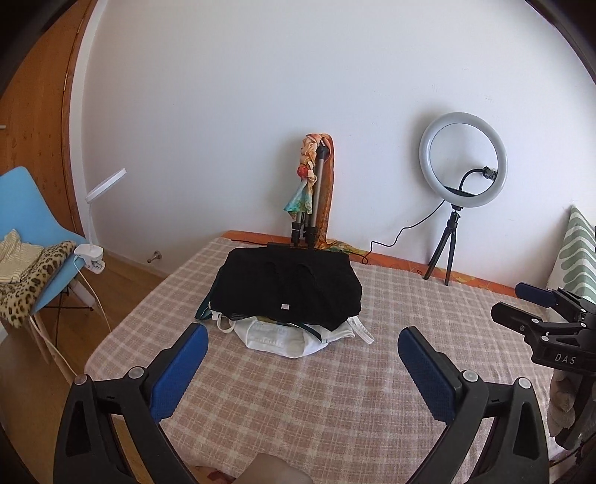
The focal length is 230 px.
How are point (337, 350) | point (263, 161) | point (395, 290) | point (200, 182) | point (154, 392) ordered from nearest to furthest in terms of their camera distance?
point (154, 392)
point (337, 350)
point (395, 290)
point (263, 161)
point (200, 182)

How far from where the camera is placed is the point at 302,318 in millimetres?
376

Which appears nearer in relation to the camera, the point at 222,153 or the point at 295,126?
the point at 295,126

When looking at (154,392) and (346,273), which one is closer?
(154,392)

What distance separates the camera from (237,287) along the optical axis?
39.6 centimetres

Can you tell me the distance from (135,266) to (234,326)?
1.11 m

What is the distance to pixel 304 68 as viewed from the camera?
468 millimetres

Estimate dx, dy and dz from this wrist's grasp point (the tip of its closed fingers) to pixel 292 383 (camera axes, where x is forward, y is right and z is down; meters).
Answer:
(0.177, -0.012, 0.155)

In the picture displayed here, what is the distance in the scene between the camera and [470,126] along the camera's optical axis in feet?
1.36

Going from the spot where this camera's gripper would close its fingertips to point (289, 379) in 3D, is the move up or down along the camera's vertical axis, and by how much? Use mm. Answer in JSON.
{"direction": "down", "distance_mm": 152}

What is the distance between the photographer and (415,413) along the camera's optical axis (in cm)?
25.7

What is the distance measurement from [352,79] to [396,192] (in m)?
0.34

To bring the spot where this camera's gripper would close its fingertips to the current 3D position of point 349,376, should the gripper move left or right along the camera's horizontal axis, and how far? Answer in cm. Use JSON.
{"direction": "right", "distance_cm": 7.7}

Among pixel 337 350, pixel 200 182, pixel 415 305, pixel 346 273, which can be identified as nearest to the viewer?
pixel 337 350

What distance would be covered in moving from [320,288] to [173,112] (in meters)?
0.78

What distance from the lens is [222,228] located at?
795 millimetres

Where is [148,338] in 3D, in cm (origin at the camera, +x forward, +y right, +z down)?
(34.7, -29.1, 15.5)

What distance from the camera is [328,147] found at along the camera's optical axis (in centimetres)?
54.7

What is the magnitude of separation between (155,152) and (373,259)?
0.90 meters

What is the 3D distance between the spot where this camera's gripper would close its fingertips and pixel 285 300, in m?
0.27

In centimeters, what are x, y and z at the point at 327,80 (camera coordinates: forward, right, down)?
(47.5, 6.9, -47.0)

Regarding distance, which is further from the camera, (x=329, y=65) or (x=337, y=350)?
(x=329, y=65)

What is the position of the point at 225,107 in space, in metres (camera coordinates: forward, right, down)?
(0.571, -0.235, -0.461)

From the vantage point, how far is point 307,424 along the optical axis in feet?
0.82

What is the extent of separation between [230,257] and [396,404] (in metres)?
0.40

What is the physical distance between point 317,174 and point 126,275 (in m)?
1.17

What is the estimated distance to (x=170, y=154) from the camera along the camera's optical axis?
0.69 meters
